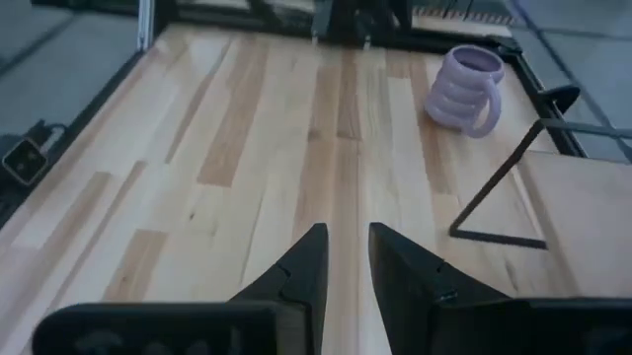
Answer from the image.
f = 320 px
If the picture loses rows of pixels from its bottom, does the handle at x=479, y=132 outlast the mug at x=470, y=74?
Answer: no
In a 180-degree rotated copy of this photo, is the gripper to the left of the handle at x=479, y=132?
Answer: no
